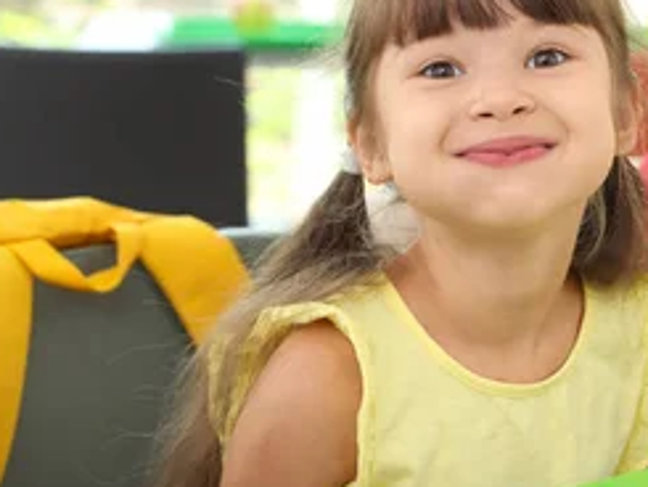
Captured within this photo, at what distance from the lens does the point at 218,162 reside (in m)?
2.66

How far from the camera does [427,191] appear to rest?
1357 millimetres

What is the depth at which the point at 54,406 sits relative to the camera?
152 centimetres

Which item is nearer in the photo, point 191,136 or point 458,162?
point 458,162

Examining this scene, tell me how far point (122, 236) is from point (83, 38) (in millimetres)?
2495

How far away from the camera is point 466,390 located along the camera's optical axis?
4.72 feet

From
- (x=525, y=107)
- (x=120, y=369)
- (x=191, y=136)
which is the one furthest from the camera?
(x=191, y=136)

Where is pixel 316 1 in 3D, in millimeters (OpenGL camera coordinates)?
(-22, 687, -5043)

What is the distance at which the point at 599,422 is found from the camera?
1.49 meters

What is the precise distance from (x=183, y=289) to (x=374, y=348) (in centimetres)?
22

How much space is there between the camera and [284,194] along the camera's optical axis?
5.32 meters

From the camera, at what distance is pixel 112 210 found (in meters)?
1.59

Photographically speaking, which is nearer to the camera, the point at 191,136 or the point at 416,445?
the point at 416,445

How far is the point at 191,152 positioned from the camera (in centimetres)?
264

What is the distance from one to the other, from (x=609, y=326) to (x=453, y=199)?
0.85ft

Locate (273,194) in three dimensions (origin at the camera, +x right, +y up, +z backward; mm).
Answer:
(-151, 147, -5345)

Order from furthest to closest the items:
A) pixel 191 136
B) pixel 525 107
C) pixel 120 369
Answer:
pixel 191 136
pixel 120 369
pixel 525 107

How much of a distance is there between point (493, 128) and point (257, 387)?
0.92 feet

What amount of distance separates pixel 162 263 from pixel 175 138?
42.6 inches

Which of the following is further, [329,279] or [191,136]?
[191,136]

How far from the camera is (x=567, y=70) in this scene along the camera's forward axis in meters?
1.35

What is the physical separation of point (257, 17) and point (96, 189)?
1.21m

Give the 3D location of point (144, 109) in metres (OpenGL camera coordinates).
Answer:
(-0.26, 0.20, -2.60)
